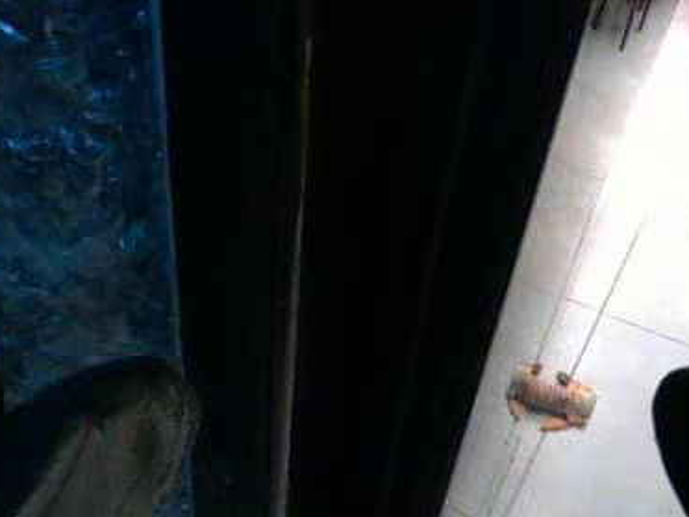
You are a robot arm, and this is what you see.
Question: Estimate depth: pixel (112, 325). Give it in m. Just the number.
Answer: 0.153

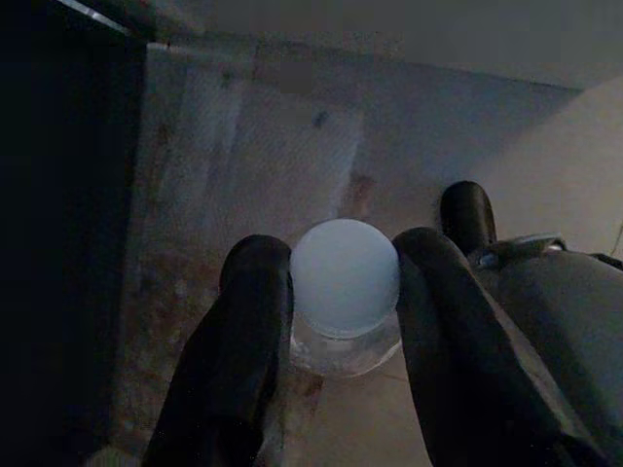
Question: Estimate depth: the bottle located at (347, 292). Give it in m. Just the number.
Answer: 0.094

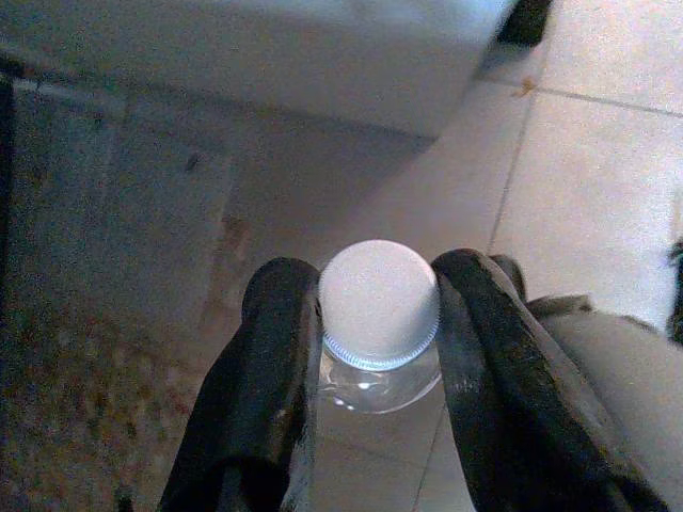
Question: Estimate depth: pixel (593, 156). Give it in m. Just the number.
Answer: 0.594

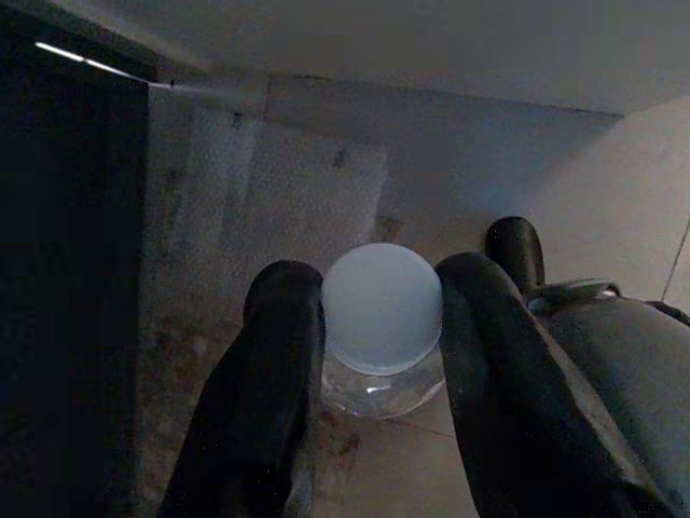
Question: Estimate depth: the white round cap located at (384, 308). Give it in m. Just the number.
Answer: 0.096

